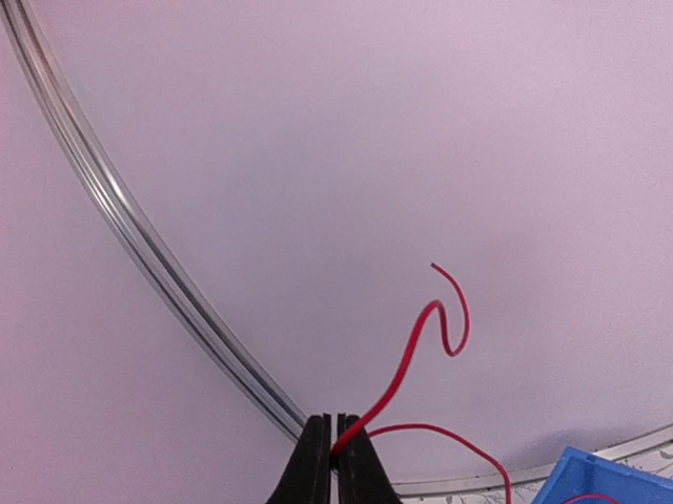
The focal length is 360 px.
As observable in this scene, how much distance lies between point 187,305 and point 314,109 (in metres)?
0.27

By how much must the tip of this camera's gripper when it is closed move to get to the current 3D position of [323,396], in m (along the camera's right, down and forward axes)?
(-0.013, 0.141, 0.343)

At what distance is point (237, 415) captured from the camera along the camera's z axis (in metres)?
0.41

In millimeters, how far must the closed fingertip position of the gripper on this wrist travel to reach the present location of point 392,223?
218

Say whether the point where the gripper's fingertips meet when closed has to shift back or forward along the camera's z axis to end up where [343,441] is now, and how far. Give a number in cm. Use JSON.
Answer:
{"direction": "back", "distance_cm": 1.7}

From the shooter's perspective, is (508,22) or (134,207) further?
(134,207)

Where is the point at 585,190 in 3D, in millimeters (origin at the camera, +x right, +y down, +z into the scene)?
(196, -44, 230)

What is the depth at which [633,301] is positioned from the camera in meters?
0.26

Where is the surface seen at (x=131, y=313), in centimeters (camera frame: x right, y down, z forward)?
(-22.1, 7.3, 34.7)

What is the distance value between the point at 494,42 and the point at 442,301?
224mm

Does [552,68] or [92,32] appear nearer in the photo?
[552,68]

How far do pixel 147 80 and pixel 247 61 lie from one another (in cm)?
11.4

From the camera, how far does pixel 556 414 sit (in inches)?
13.68

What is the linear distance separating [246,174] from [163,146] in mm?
99

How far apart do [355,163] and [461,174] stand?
0.271 feet

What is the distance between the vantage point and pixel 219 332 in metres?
0.41

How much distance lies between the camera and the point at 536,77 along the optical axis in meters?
0.20

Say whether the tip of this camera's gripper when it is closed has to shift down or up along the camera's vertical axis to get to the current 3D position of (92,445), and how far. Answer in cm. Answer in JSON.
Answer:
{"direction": "down", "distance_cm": 13.7}

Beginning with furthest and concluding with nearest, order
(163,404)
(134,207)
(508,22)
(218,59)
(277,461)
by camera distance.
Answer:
(277,461), (134,207), (163,404), (218,59), (508,22)

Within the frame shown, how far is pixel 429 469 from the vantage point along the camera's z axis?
47.3 centimetres

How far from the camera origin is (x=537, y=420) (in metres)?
0.36

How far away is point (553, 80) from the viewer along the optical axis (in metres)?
0.20

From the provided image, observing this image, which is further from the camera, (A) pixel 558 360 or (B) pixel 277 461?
(B) pixel 277 461

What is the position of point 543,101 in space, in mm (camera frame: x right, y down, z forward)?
(150, -104, 211)

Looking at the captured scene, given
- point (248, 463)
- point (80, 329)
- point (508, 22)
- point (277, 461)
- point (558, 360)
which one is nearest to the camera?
point (508, 22)

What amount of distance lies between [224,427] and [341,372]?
16.3 cm

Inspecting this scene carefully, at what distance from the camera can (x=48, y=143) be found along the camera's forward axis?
30.6 centimetres
